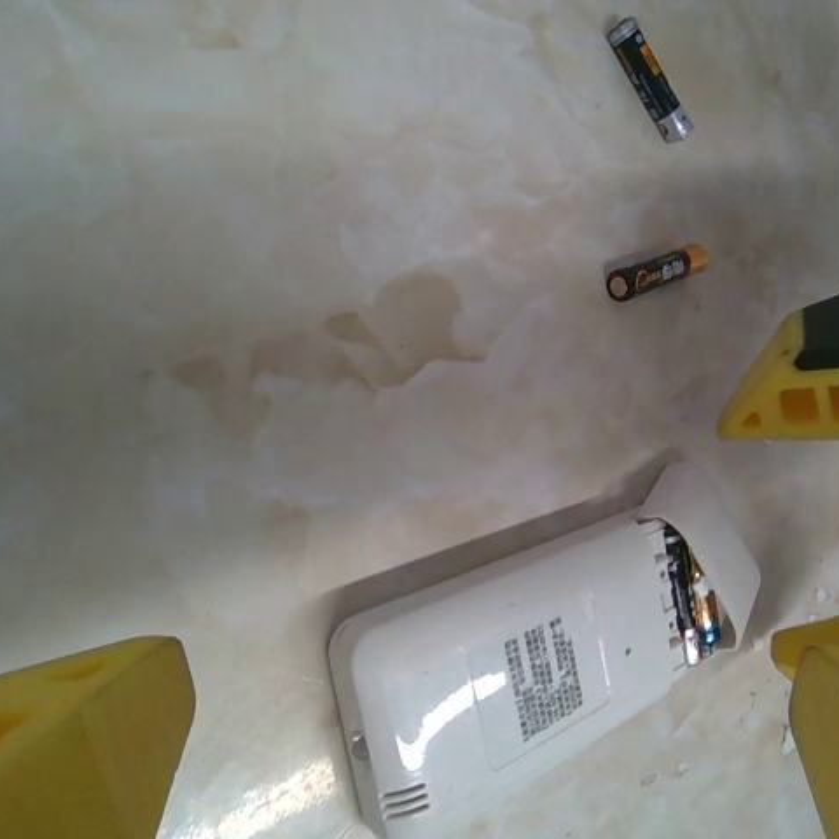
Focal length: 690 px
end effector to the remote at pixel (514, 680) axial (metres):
0.05
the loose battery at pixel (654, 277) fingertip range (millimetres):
158
